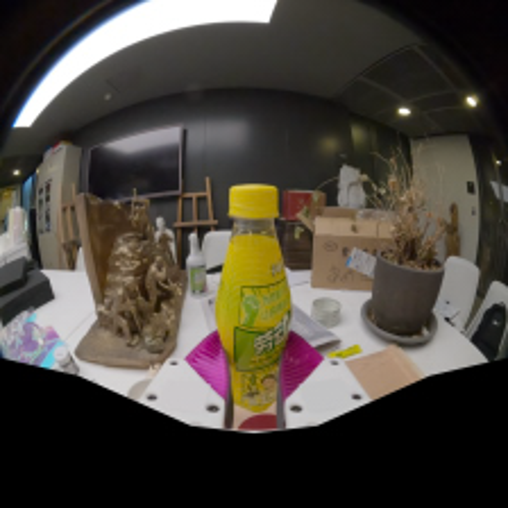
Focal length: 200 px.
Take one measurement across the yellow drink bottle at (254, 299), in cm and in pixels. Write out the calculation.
Real size ≈ 4.2 cm
Edges: (216, 299), (289, 299)
Size in the image = 289 - 216 = 73 px
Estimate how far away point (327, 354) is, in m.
0.39
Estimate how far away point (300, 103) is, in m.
2.06
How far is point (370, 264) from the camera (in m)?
0.66
